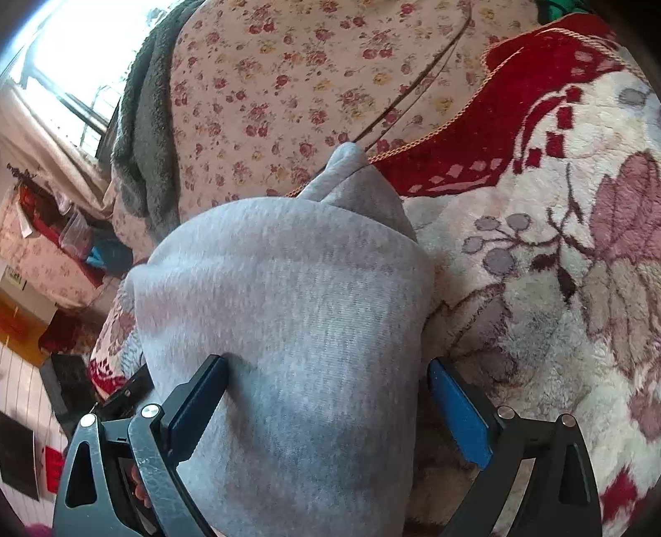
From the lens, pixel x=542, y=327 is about 12 centimeters away.
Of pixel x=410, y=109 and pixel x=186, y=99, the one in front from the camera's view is pixel x=410, y=109.
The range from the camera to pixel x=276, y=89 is 36 centimeters.
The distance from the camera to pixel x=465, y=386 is 8 centimeters.
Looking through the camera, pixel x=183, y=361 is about 11 centimeters away.
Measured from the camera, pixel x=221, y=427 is 9 centimeters away.
